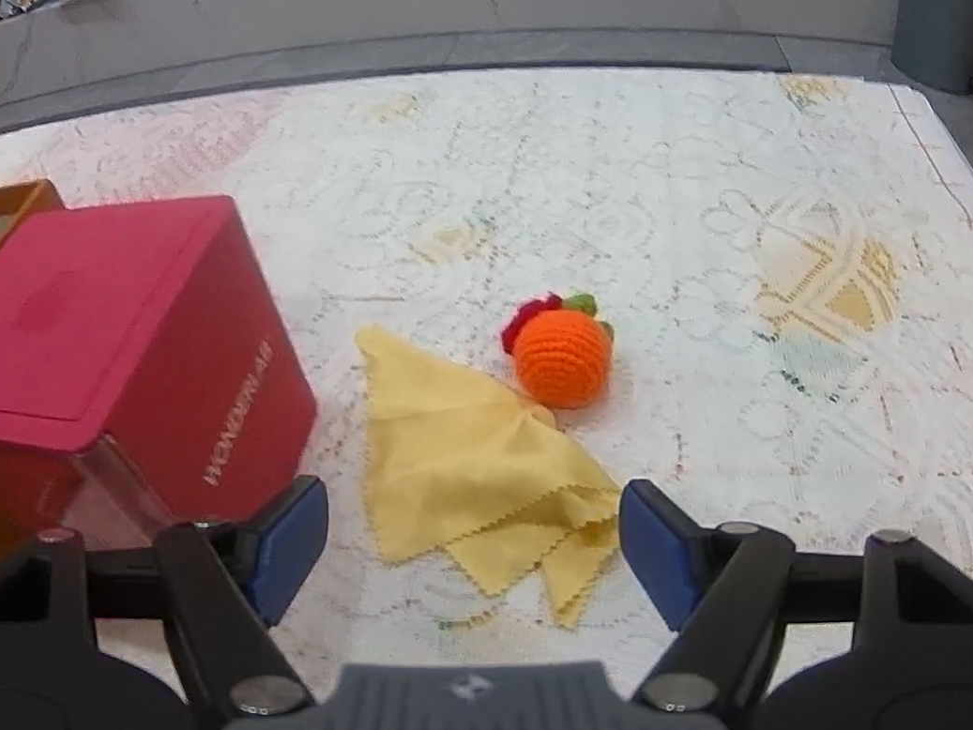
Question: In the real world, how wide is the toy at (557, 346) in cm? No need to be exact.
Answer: Just about 4 centimetres.

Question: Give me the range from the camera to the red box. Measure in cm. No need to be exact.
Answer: Estimated at 18 centimetres.

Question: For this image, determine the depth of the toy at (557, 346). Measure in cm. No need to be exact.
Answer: That's 28 centimetres.

